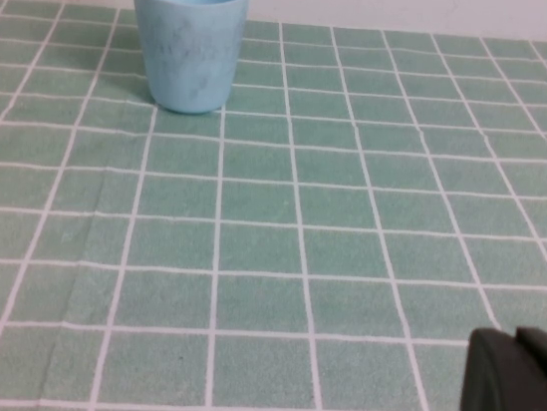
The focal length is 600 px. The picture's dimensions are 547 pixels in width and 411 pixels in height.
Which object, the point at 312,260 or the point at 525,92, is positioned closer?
the point at 312,260

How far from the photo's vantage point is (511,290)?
1.130 feet

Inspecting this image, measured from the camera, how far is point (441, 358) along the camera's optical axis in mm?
302

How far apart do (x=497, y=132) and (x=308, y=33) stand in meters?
0.197

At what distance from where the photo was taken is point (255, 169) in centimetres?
40.1

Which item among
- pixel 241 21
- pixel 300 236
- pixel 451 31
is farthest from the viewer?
pixel 451 31

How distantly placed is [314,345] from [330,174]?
0.144 metres

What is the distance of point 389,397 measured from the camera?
0.280m

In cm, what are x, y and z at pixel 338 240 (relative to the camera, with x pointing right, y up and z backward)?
(3.8, -2.1, -35.8)

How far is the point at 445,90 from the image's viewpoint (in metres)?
0.514

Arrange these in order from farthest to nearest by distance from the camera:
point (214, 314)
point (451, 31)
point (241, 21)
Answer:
point (451, 31)
point (241, 21)
point (214, 314)

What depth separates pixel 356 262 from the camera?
0.345m

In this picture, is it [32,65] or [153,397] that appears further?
[32,65]

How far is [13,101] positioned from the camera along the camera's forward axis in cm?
42.4

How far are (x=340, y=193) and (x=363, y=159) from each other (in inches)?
1.79

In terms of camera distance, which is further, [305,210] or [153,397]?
[305,210]

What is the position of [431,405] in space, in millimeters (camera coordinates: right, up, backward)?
(73, -92, -280)

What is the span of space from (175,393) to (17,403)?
0.066m

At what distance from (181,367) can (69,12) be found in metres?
0.380

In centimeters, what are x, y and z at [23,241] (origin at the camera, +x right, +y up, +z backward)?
(-13.5, -2.0, -32.6)

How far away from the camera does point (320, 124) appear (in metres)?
0.452

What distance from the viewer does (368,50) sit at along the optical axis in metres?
0.552
